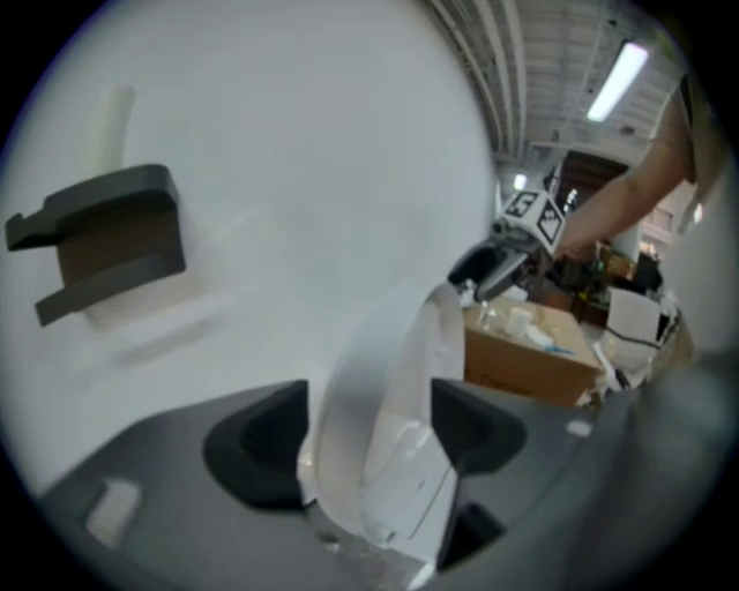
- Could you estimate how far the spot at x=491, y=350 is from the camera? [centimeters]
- 61.3 cm.
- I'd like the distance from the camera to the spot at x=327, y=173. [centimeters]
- 26.3 cm.
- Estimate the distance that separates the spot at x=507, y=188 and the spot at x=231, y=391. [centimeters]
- 607.6 cm.
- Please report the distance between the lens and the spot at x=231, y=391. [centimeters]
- 21.4 cm.
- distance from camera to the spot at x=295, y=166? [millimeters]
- 219 mm.
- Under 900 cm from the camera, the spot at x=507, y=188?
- Yes.
